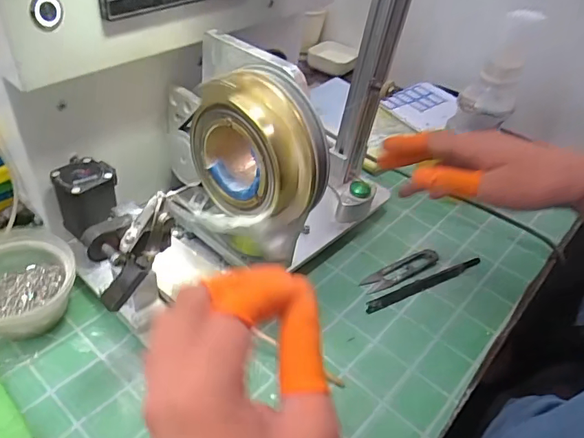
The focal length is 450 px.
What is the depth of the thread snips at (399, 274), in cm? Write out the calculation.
Opposite edges: (362, 286), (436, 252)
Physical size across the view ≈ 8.7 cm
Size in the image = √((436 − 362)² + (286 − 252)²) = 81 px
Depth = focal length × physical size ÷ size in the image = 450 × 8.7 ÷ 81 = 48.3 cm
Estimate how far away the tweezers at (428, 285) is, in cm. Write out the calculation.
Opposite edges: (365, 309), (480, 259)
Physical size across the view ≈ 12.9 cm
Size in the image = √((480 − 365)² + (309 − 259)²) = 125 px
Depth = focal length × physical size ÷ size in the image = 450 × 12.9 ÷ 125 = 46.4 cm
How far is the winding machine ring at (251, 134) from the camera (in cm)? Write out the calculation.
Opposite edges: (267, 65), (268, 217)
Physical size across the view ≈ 11.5 cm
Size in the image = √((268 − 267)² + (217 − 65)²) = 152 px
Depth = focal length × physical size ÷ size in the image = 450 × 11.5 ÷ 152 = 34.0 cm
